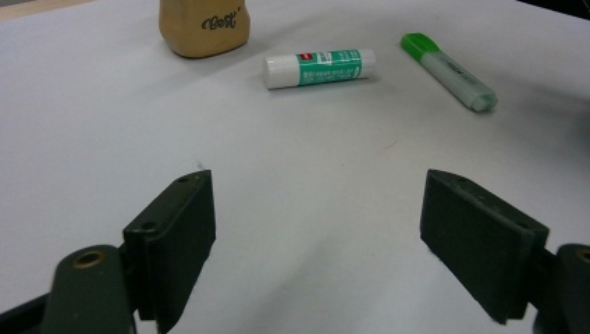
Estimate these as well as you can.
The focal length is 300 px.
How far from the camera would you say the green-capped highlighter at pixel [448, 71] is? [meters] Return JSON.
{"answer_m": 0.274}
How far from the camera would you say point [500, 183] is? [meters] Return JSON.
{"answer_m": 0.208}
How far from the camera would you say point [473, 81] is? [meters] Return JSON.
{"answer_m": 0.261}
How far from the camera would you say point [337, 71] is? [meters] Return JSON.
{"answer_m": 0.257}
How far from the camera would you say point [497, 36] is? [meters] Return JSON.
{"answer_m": 0.366}
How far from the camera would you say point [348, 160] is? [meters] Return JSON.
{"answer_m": 0.212}
